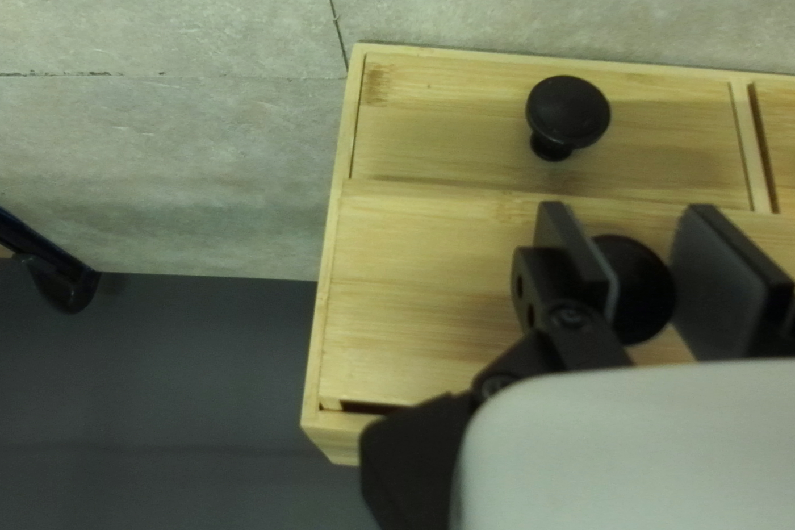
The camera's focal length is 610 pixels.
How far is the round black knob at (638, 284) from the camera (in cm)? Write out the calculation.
True size ≈ 2.8 cm
Edge pixels: (628, 237), (651, 337)
Size in the image = √((651 − 628)² + (337 − 237)²) = 103 px
Distance = focal length × true size ÷ size in the image = 610 × 2.8 ÷ 103 = 16.6 cm
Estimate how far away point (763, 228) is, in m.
0.19
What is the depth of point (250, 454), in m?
0.58
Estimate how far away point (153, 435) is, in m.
0.59
